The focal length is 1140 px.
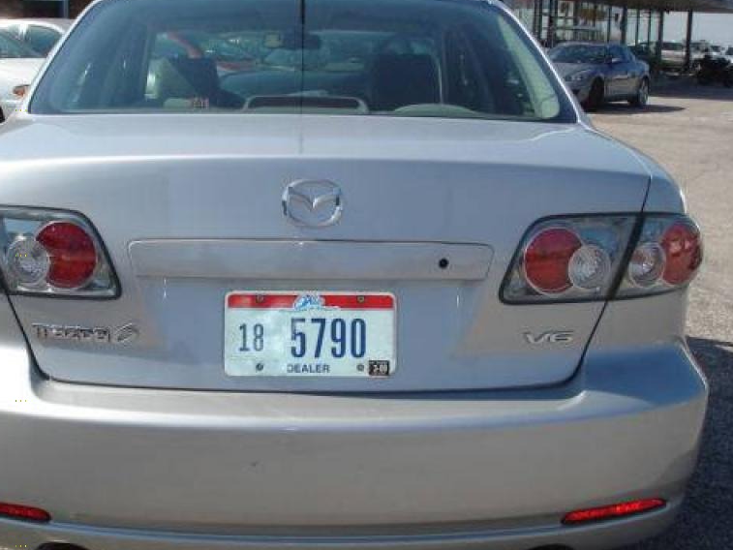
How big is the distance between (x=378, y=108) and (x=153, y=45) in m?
0.77

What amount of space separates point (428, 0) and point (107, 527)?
6.92 feet

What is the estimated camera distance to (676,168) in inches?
575

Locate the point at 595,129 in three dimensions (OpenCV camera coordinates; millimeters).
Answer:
(643, -410, 3252)

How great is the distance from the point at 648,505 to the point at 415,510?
22.4 inches

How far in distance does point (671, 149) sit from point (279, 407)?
15.7 meters

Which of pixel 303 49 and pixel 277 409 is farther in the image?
pixel 303 49

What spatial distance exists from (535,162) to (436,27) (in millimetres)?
1274

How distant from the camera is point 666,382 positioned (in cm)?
254

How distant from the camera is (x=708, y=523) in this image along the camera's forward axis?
3.59 metres

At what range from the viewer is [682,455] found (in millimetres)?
2569

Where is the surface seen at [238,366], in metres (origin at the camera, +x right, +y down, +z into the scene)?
(-0.27, 0.19, 2.36)

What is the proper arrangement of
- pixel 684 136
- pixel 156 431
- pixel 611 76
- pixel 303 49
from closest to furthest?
1. pixel 156 431
2. pixel 303 49
3. pixel 684 136
4. pixel 611 76

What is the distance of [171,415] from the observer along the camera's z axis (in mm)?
2297

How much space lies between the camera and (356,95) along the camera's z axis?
3.29 m

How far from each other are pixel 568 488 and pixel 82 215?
3.84 ft

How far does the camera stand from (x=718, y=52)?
195 ft

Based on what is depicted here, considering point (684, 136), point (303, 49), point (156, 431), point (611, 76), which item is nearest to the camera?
point (156, 431)

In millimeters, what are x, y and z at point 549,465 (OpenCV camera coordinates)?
(380, 396, 2387)

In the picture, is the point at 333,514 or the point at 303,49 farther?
the point at 303,49

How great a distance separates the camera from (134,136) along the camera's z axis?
2598 millimetres

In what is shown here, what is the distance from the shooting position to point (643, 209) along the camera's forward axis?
101 inches

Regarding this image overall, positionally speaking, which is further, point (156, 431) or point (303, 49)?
point (303, 49)
